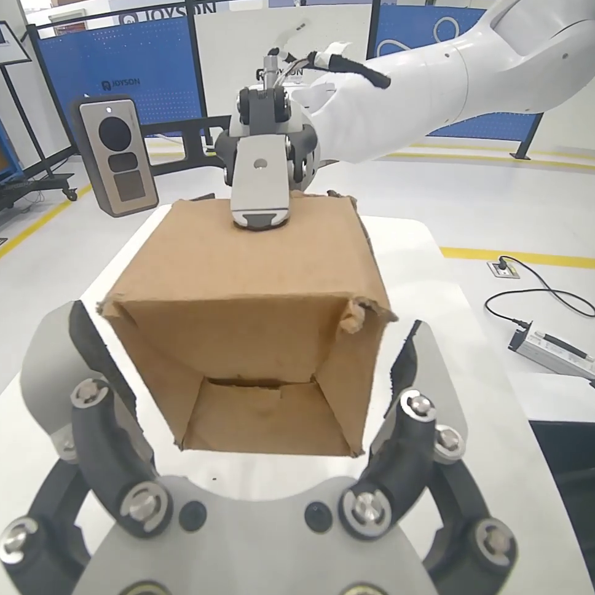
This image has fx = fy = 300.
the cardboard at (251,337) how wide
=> About 71 millimetres.
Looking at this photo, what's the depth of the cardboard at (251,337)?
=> Depth: 84 millimetres.
